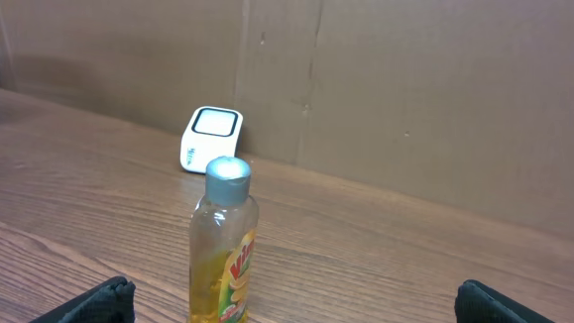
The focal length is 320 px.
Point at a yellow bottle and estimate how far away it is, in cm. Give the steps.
Location: (227, 211)
Opposite edges: (190, 251), (251, 257)
Apparent span = √((251 − 190)² + (257 − 251)²) = 61 px
Actual span ≈ 4.4 cm
Distance = focal length × actual span / apparent span = 320 × 4.4 / 61 = 23.1 cm
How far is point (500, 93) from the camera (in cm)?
51.8
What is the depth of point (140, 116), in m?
0.729
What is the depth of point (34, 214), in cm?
38.8
